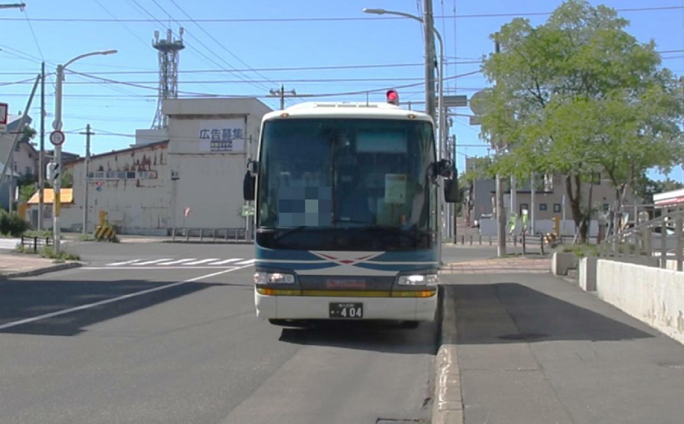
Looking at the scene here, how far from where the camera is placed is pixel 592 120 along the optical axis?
82.5 feet

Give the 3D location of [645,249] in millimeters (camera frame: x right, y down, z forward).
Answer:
(5859, 731, 16031)

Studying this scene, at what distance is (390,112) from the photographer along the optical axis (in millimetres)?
12242

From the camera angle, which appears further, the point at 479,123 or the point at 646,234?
the point at 479,123

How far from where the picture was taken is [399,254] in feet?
38.3

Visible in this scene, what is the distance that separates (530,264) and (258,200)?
64.6 feet

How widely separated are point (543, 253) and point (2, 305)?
27.3 m

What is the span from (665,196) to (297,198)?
79.7ft

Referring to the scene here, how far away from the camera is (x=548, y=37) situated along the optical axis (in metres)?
28.4

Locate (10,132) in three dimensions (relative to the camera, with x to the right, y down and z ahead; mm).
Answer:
(-23985, -5770, 60031)

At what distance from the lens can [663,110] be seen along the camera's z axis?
25.4m

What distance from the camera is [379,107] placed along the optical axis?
13.1 metres

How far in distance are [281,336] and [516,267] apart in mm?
17331

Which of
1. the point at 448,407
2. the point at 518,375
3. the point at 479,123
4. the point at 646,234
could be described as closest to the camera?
the point at 448,407

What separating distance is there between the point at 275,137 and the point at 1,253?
26372 mm

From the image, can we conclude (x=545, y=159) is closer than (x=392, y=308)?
No

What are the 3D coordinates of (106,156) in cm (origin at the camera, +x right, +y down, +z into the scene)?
(-2111, -500, 7456)

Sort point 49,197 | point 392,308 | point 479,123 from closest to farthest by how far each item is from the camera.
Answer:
point 392,308, point 479,123, point 49,197

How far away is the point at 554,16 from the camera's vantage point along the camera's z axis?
2897cm

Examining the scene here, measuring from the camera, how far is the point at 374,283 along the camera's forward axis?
38.3 feet

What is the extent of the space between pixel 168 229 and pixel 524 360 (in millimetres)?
63993

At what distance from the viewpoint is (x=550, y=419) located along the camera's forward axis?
723 centimetres

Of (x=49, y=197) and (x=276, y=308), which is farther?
(x=49, y=197)
